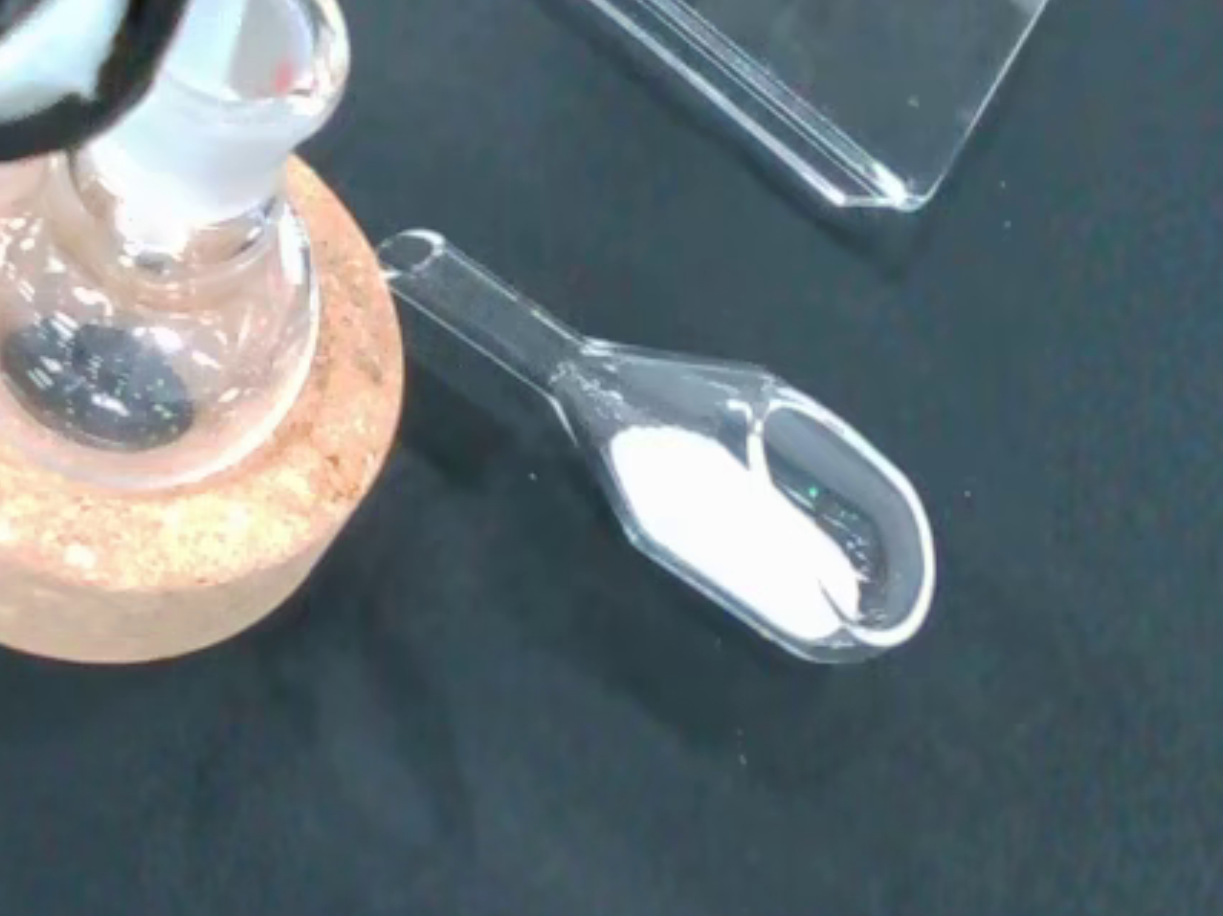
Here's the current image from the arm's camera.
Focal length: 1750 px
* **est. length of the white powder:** 4.7 centimeters
